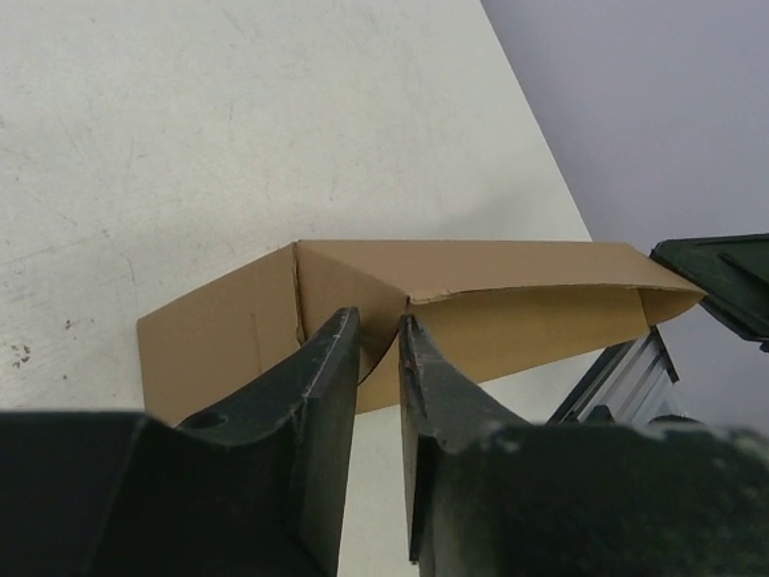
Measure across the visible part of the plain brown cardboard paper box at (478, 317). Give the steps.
Physical size ≈ 33.2 cm
Edges: (138, 337), (690, 306)
Size in pixels = √((690 − 138)² + (337 − 306)²) = 553 px
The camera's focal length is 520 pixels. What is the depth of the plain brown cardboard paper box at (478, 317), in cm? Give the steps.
Distance = focal length × physical size / size in pixels = 520 × 33.2 / 553 = 31.2 cm
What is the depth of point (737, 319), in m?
0.318
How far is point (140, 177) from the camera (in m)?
0.333
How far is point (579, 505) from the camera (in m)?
0.030
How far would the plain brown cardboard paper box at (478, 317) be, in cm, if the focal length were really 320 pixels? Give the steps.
Distance = focal length × physical size / size in pixels = 320 × 33.2 / 553 = 19.2 cm
